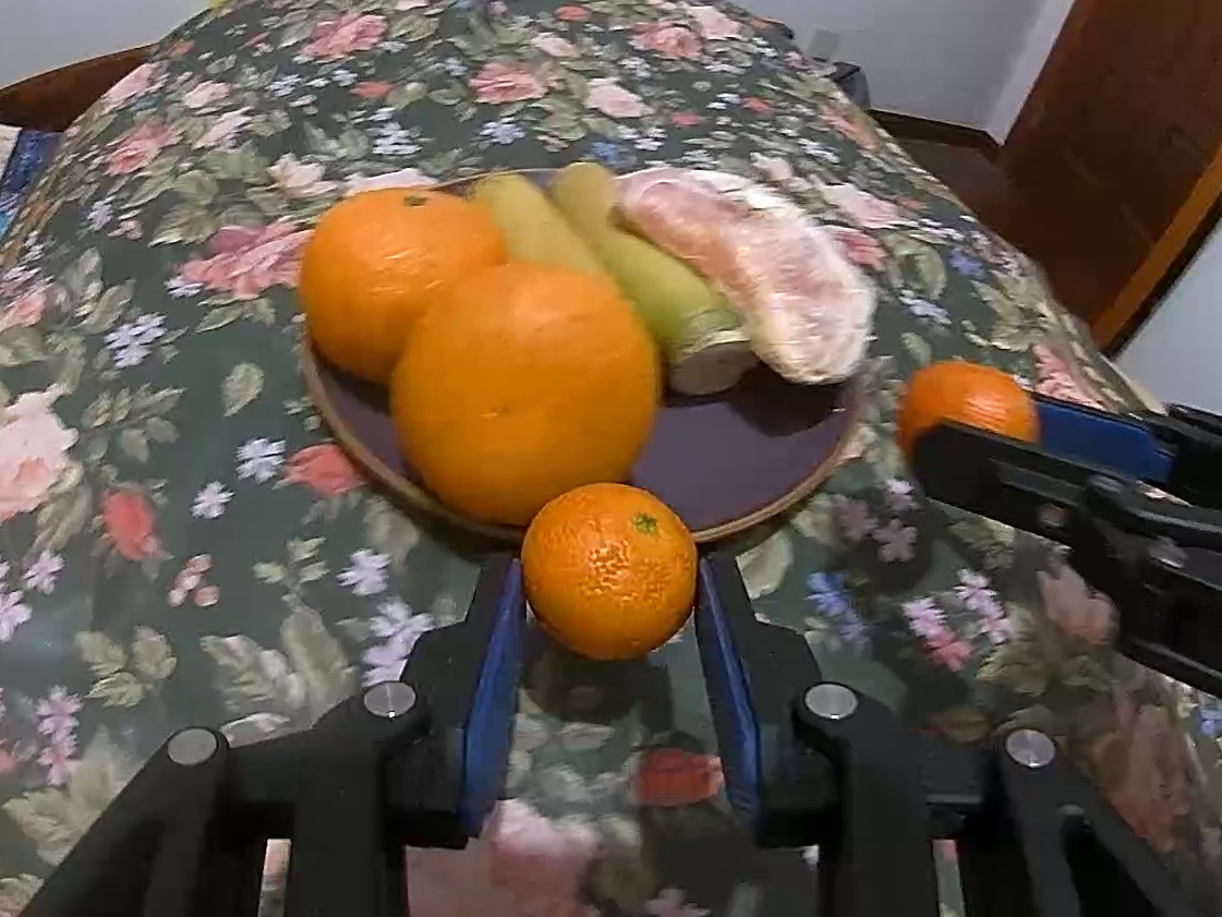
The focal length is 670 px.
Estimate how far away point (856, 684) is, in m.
0.16
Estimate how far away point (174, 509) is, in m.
0.15
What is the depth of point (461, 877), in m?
0.12
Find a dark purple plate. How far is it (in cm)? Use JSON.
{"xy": [766, 448], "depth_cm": 20.8}
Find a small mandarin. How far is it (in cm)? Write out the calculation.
Pixel: (611, 571)
Endpoints: (610, 482), (610, 660)
Span in the image = 660 - 482 = 178 px
Real span ≈ 3.2 cm
Depth = focal length × real span / span in the image = 670 × 3.2 / 178 = 12.0 cm
